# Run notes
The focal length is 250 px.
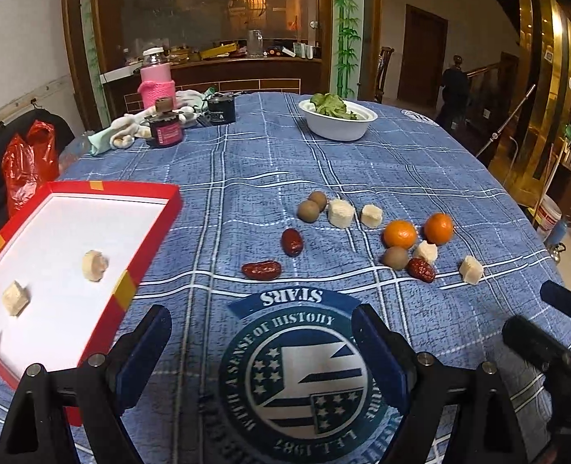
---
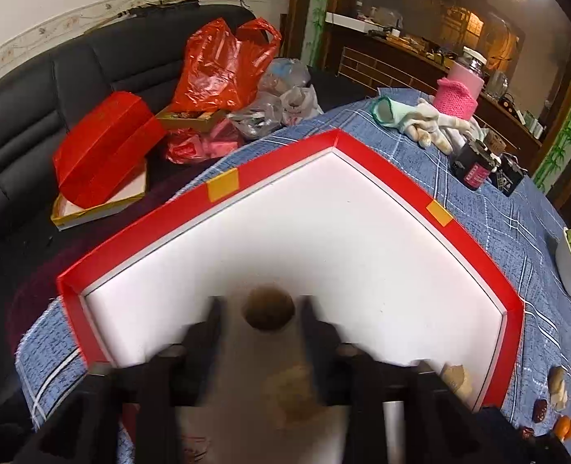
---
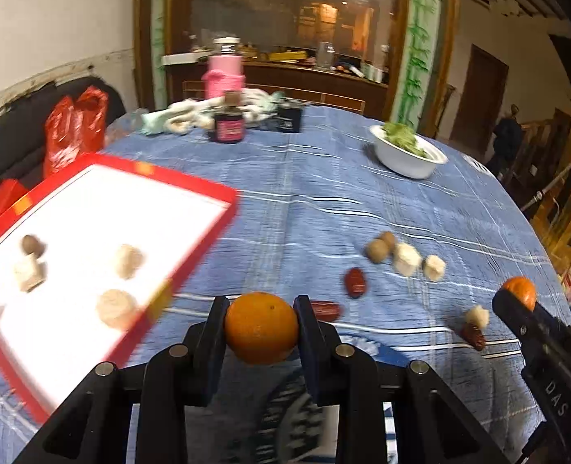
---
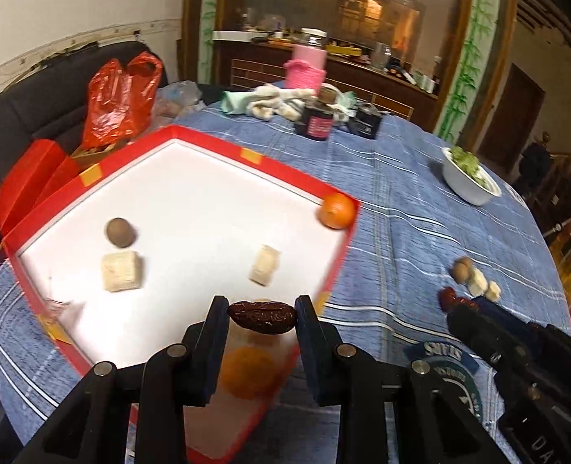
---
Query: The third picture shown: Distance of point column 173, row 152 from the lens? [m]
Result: 0.355
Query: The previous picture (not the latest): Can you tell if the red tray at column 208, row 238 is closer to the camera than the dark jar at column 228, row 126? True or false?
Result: True.
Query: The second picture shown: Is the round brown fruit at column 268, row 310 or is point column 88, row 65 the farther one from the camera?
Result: point column 88, row 65
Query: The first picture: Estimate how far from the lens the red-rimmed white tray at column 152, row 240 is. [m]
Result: 0.212
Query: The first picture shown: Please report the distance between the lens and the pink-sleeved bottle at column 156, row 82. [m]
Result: 0.419
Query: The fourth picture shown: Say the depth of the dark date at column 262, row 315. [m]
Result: 0.111
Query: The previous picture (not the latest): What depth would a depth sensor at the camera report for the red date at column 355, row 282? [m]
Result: 0.197
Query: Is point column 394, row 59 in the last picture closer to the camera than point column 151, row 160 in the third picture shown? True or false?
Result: False.
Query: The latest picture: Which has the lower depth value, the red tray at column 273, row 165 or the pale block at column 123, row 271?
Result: pale block
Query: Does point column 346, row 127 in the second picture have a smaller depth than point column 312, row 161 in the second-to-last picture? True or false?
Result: True.
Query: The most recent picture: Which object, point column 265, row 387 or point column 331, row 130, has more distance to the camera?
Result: point column 331, row 130
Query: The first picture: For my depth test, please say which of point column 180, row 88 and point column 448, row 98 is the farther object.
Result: point column 448, row 98
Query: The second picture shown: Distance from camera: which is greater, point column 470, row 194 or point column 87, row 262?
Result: point column 470, row 194
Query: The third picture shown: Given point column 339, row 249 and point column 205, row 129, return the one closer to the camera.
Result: point column 339, row 249
